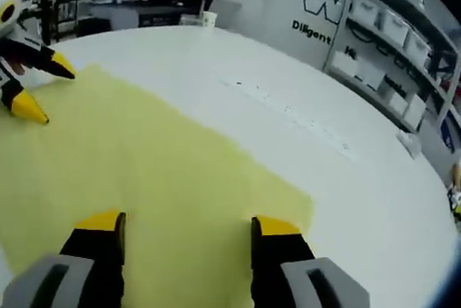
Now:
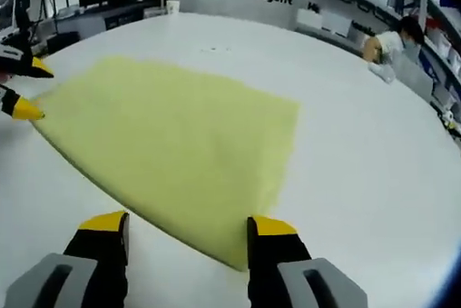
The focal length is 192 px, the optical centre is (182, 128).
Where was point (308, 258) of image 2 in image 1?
on the gripper
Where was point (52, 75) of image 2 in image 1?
moved
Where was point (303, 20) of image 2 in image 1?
[338, 64]
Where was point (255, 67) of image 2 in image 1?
[283, 122]
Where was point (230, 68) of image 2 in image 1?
[253, 117]
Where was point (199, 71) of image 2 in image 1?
[211, 113]
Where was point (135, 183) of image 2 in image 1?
hidden
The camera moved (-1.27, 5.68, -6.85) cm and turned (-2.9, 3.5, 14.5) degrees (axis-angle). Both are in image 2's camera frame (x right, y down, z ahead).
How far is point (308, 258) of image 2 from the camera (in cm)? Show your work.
Match in image 1: it moves with the camera, so can't triangulate
Depth ~ 5.3 cm
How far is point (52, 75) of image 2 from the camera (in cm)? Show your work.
Match in image 1: it moved, so can't triangulate
Depth ~ 25.6 cm
